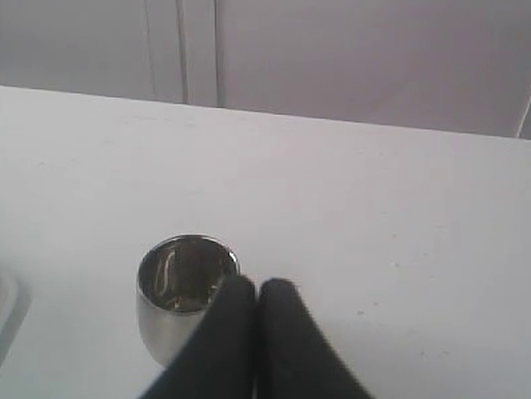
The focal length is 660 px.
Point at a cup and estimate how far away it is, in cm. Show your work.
Pixel: (183, 271)
Edges: (140, 332), (211, 237)
Size in pixels = √((211 - 140)² + (332 - 237)²) = 119 px
Real size ≈ 8.0 cm
Depth = focal length × real size / size in pixels = 660 × 8.0 / 119 = 44.4 cm
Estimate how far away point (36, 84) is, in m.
1.327
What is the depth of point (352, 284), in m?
0.540
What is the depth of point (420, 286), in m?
0.540
